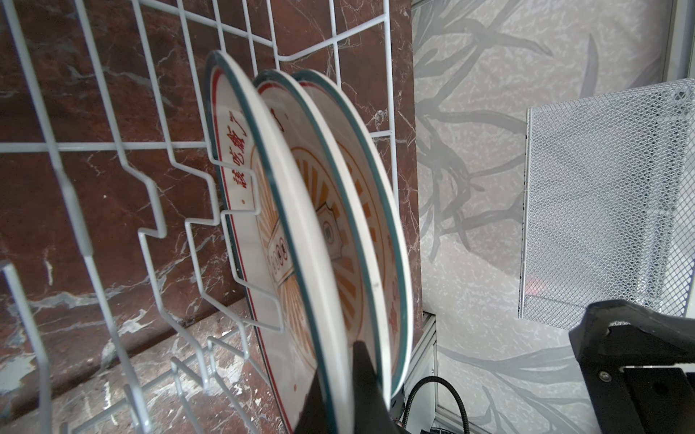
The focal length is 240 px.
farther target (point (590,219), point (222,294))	Point (590,219)
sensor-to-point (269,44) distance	244 mm
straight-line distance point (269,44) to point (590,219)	574 mm
